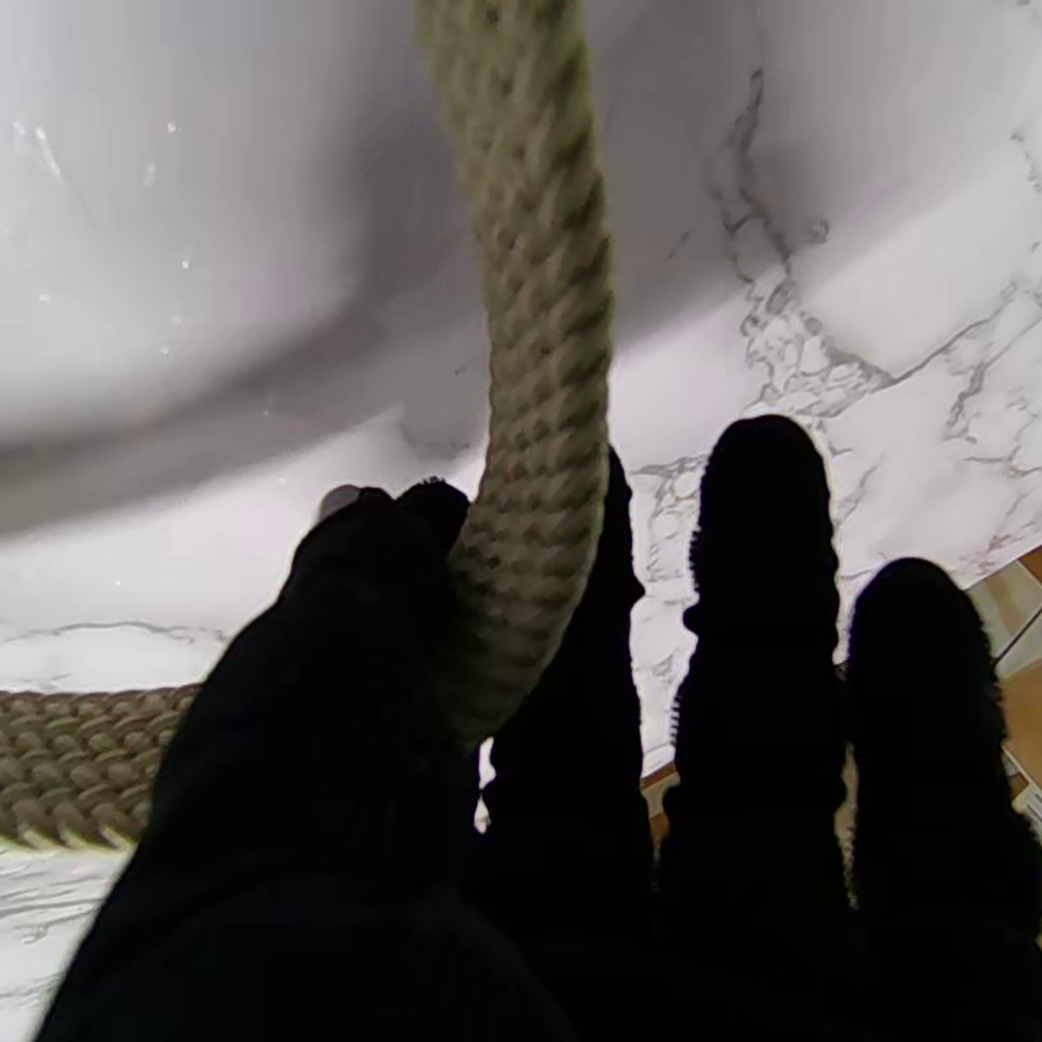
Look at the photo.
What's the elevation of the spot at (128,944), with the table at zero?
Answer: roughly 0.081 metres
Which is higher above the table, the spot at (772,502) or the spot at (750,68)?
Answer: the spot at (772,502)
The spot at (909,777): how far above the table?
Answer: roughly 0.090 metres
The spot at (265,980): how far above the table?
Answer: roughly 0.087 metres
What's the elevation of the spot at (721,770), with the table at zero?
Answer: roughly 0.078 metres
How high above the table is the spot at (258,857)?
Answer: roughly 0.078 metres
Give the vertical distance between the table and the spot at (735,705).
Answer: roughly 0.071 metres
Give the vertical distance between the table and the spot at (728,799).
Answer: roughly 0.082 metres
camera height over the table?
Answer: roughly 0.098 metres
